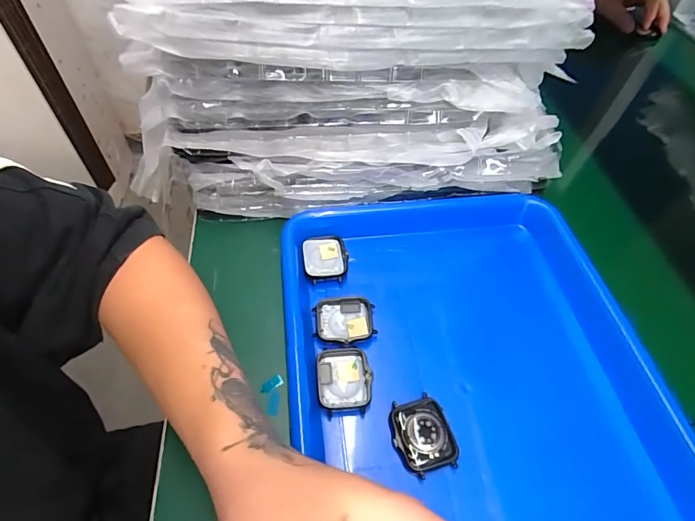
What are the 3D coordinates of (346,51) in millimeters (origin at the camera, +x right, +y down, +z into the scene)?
(-1, -156, 305)

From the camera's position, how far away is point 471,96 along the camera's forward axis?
0.332 m

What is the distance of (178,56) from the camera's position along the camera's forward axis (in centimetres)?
31.2

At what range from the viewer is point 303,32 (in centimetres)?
29.4

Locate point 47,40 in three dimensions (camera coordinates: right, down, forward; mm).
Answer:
(-795, -582, 1033)

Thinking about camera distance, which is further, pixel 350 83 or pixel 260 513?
pixel 350 83

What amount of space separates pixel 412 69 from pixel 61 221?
277 millimetres

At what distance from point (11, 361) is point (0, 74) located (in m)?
1.092

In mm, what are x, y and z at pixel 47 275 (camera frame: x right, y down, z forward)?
(-196, 10, 256)

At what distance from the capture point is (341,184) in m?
0.368

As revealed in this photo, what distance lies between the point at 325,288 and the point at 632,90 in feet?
2.473

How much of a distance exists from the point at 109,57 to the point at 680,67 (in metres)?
1.424

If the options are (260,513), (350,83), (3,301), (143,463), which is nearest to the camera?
(260,513)

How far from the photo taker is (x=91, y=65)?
1259 millimetres

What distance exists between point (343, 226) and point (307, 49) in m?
0.146

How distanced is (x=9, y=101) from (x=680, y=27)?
4.715 feet

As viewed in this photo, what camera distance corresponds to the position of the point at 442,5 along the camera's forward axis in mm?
285

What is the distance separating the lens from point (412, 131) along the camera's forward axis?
353 mm

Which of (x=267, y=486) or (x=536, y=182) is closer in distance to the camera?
(x=267, y=486)

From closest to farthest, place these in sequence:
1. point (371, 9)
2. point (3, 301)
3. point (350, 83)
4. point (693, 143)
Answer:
point (3, 301)
point (371, 9)
point (350, 83)
point (693, 143)

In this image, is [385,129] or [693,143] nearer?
[385,129]

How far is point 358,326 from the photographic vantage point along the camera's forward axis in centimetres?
32.5

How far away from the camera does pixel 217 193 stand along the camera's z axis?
1.223 ft
